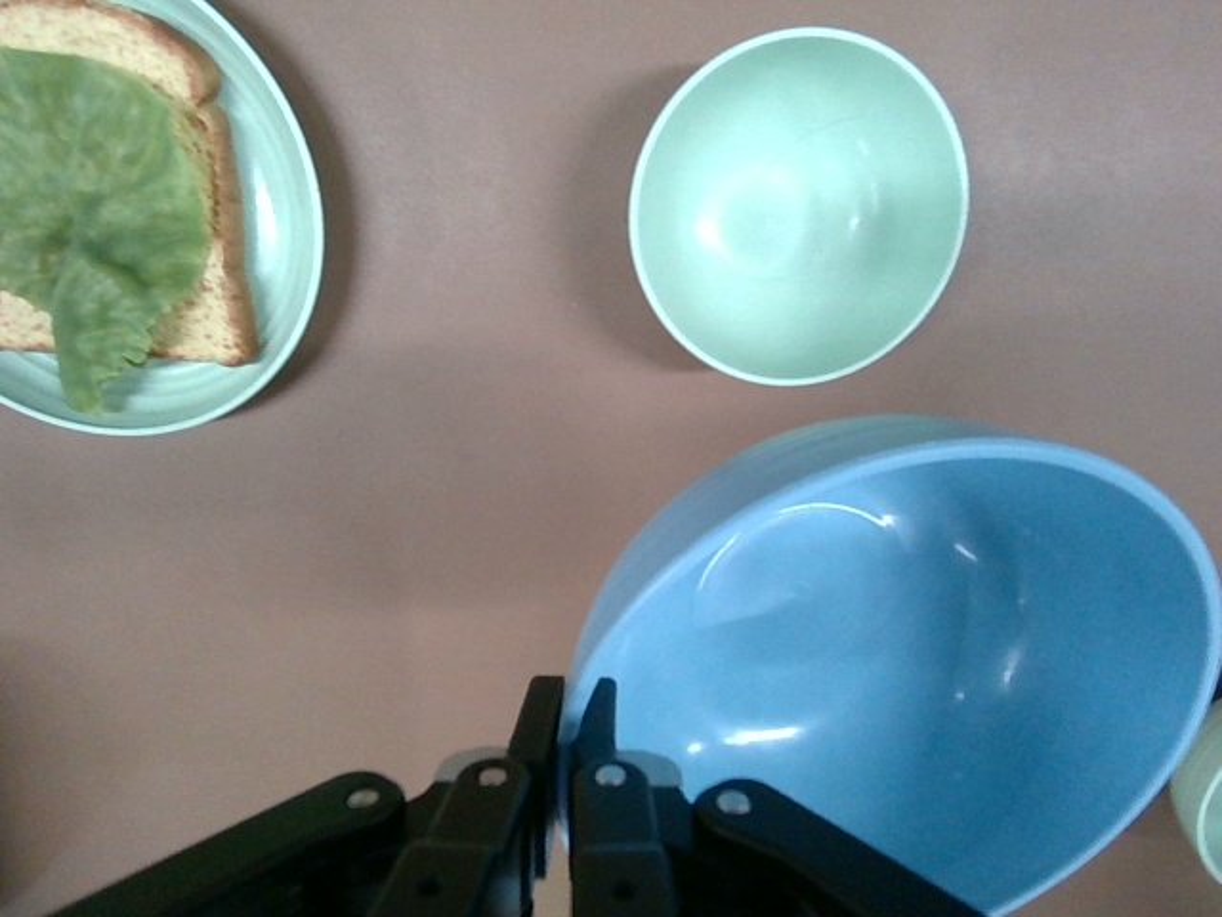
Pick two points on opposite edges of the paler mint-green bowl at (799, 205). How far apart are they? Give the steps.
Actual size ≈ 13.6 cm
Edge pixels: (629, 206), (969, 206)
Size in the image = 969 - 629 = 340 px
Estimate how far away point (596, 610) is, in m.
0.141
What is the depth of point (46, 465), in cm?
37.2
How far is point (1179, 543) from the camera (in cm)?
12.9
